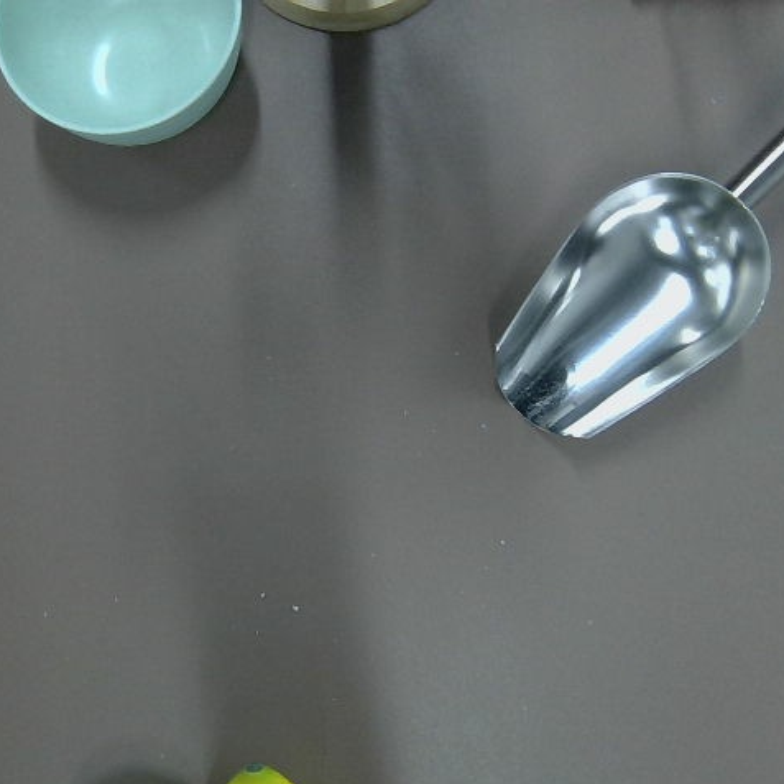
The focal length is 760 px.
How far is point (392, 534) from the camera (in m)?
0.414
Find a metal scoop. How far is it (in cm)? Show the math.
Position in the image: (656, 283)
Opposite edges: (658, 174), (753, 318)
Size in the image = √((753 − 658)² + (318 − 174)²) = 173 px
Physical size ≈ 8.7 cm
Distance from the camera = focal length × physical size ÷ size in the image = 760 × 8.7 ÷ 173 = 38.2 cm
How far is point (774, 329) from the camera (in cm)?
41.0
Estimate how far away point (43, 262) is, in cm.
44.4
